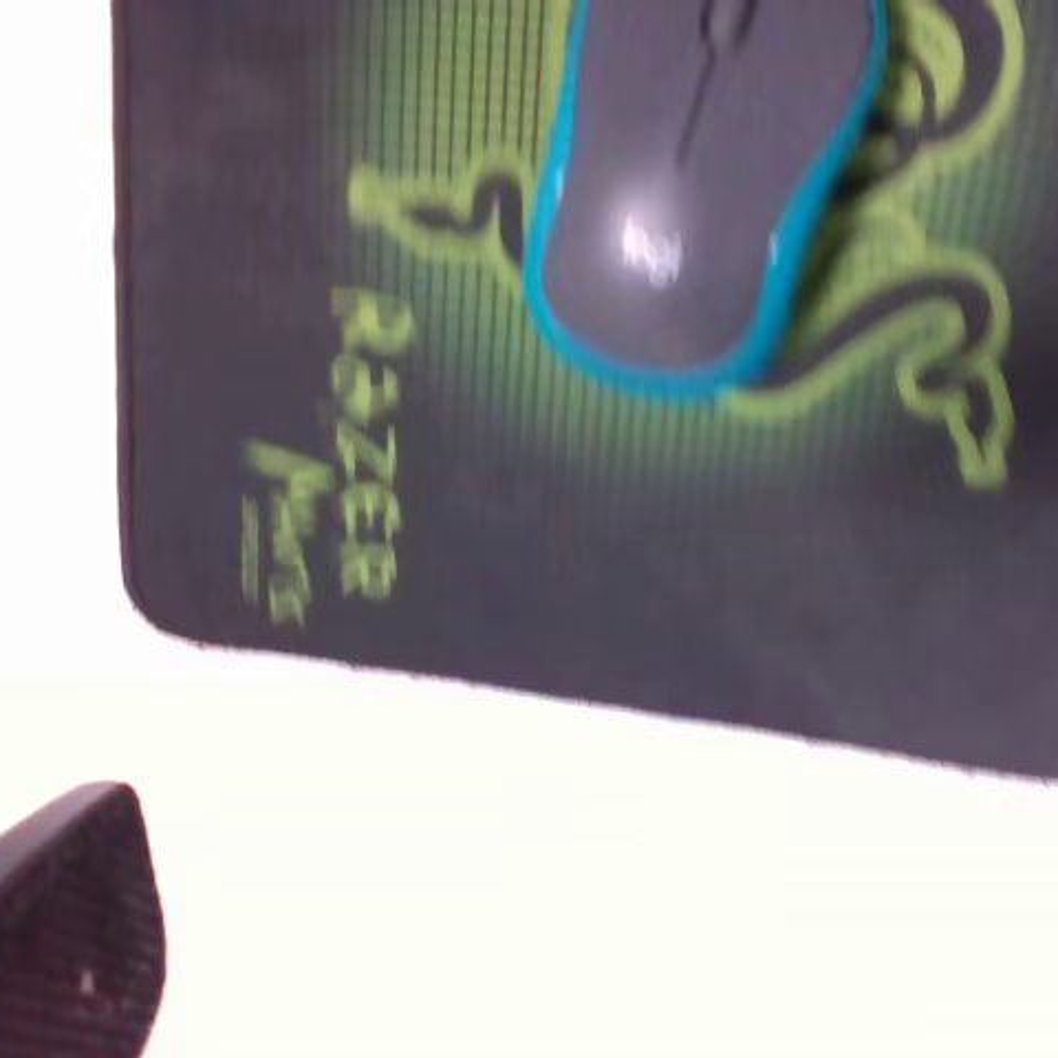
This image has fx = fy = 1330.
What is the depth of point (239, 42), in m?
0.284
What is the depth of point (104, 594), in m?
0.331
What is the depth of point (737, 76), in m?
0.243
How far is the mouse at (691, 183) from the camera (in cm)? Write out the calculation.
Real size ≈ 5.4 cm
Edges: (545, 154), (822, 209)
Size in pixels = √((822 − 545)² + (209 − 154)²) = 282 px
Depth = focal length × real size ÷ size in pixels = 1330 × 5.4 ÷ 282 = 25.5 cm
